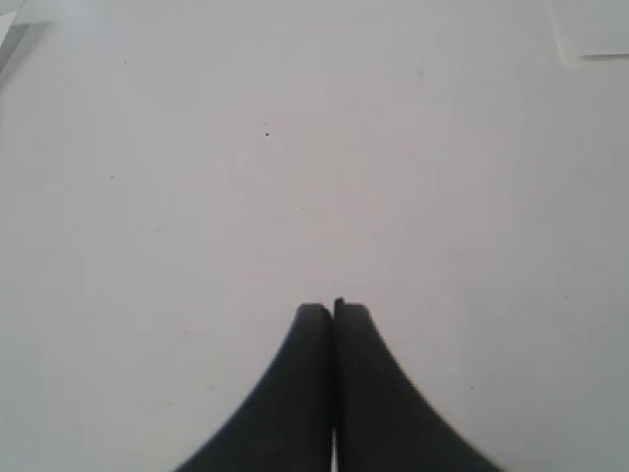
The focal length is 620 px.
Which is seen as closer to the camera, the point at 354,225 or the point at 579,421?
the point at 579,421

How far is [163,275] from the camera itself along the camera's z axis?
26.8 cm

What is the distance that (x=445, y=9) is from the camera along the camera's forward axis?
35.3cm

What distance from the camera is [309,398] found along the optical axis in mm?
85

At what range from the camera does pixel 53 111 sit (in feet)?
1.141

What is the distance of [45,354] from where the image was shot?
254mm

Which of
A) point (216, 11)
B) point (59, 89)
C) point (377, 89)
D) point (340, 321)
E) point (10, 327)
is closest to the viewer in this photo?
point (340, 321)

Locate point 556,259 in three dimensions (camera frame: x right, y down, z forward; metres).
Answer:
(0.095, 0.009, 0.243)

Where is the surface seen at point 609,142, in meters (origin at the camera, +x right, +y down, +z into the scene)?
(0.132, -0.042, 0.274)

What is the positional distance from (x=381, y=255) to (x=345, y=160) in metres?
0.058

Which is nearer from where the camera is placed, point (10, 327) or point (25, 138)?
point (10, 327)

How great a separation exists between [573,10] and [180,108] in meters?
0.223

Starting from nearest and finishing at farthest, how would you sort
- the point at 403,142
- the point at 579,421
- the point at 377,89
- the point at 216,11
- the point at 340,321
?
1. the point at 340,321
2. the point at 579,421
3. the point at 403,142
4. the point at 377,89
5. the point at 216,11

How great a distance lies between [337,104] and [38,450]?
200 millimetres

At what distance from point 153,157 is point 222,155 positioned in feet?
0.119

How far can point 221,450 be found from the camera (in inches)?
2.86

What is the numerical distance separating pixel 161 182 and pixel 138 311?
0.233 ft

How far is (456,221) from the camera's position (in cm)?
26.1

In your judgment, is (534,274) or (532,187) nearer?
(534,274)

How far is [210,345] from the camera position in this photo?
0.801ft

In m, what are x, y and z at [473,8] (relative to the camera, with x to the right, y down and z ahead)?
(0.092, -0.132, 0.348)

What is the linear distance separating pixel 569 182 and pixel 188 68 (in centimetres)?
21.7

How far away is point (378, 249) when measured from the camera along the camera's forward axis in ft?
0.848
